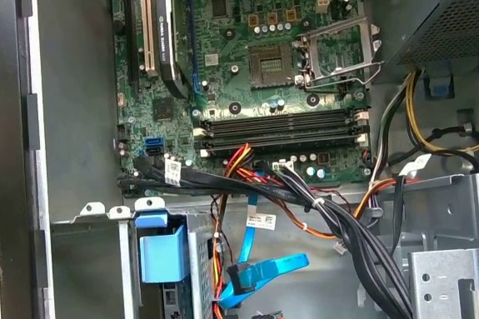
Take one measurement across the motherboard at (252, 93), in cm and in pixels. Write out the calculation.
Real size ≈ 24.3 cm
Endpoints: (117, 93), (368, 93)
Size in the image = 368 - 117 = 251 px
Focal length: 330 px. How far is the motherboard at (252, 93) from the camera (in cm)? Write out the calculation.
Depth = focal length · real size / size in the image = 330 · 24.3 / 251 = 31.9 cm
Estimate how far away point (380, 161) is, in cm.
29.8
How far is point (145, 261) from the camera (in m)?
0.184
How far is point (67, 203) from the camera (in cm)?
23.2
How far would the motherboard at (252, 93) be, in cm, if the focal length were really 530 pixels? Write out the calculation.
Depth = focal length · real size / size in the image = 530 · 24.3 / 251 = 51.3 cm
